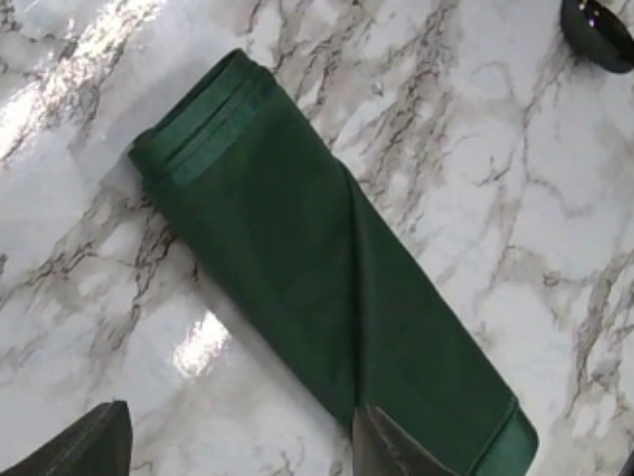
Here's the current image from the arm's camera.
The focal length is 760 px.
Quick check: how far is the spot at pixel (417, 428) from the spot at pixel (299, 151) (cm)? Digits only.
13.8

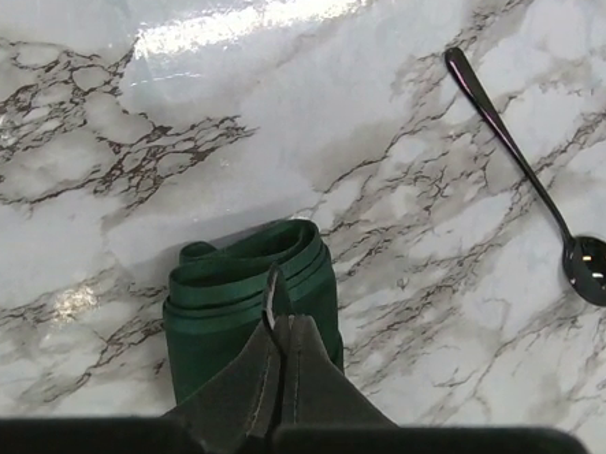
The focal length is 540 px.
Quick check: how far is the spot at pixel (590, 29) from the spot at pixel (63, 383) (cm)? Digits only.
32.9

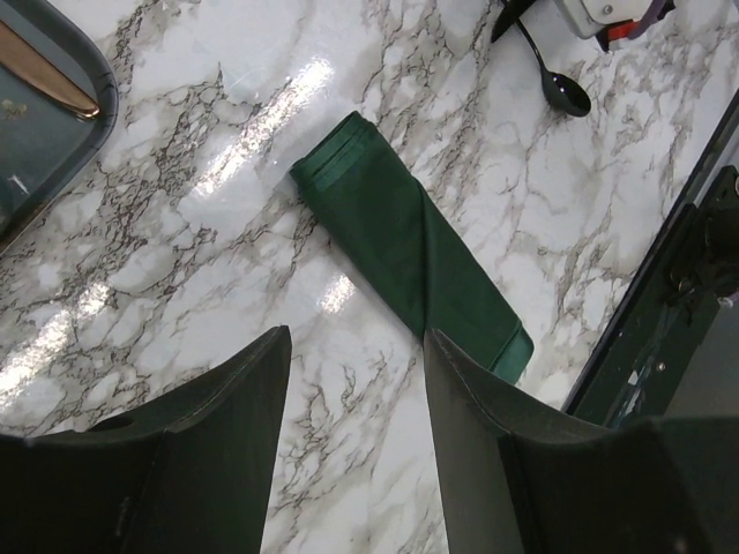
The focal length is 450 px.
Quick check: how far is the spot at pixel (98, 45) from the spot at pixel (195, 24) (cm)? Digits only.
5.9

